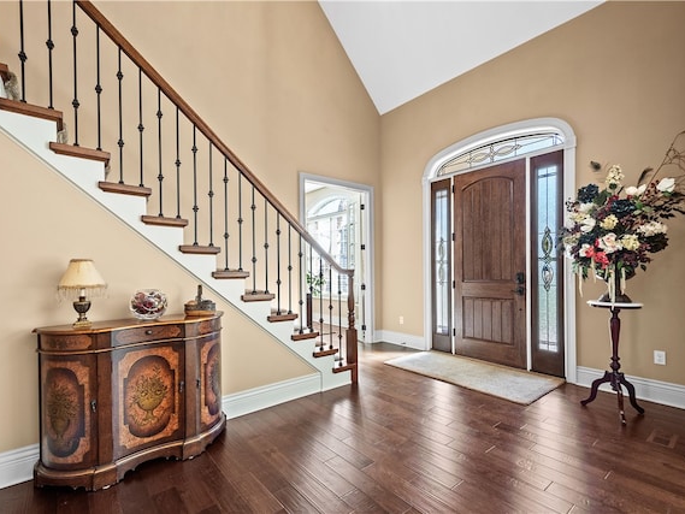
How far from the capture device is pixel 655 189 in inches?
112

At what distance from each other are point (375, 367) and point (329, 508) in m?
2.48

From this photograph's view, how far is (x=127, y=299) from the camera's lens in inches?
96.3

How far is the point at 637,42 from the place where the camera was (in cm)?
331

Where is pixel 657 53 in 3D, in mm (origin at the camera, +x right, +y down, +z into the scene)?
(2774, -1789, 3205)

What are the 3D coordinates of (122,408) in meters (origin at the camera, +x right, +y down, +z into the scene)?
(-1.32, 0.91, 2.12)

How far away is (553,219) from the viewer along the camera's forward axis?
390 centimetres

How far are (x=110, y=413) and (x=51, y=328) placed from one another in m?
0.61

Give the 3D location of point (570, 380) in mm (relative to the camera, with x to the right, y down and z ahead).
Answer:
(2333, 1273, 3720)

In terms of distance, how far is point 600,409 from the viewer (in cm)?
308

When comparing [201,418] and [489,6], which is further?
[489,6]

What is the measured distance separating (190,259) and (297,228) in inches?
41.8

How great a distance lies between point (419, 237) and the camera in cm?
515

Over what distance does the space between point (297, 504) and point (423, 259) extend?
3728 mm

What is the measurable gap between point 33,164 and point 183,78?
82.3 inches

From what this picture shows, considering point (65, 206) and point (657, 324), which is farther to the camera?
point (657, 324)

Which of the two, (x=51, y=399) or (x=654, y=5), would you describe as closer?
(x=51, y=399)

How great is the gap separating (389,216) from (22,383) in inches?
181

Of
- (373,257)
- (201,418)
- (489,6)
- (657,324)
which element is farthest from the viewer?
(373,257)

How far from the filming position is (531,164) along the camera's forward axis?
4.06 meters

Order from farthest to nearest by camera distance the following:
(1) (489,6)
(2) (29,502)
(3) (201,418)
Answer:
(1) (489,6), (3) (201,418), (2) (29,502)

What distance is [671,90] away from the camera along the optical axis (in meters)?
3.14

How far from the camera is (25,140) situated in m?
2.08
